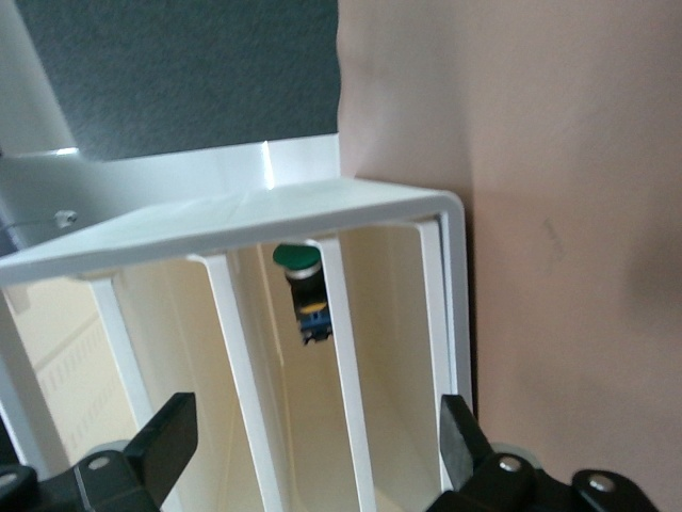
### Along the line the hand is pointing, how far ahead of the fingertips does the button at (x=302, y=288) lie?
0.140 m

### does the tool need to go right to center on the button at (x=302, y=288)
no

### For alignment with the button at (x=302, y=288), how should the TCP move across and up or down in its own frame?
left: 0.021 m and up: 0.030 m

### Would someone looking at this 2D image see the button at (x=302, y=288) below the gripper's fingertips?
no

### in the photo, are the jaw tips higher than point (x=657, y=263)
no

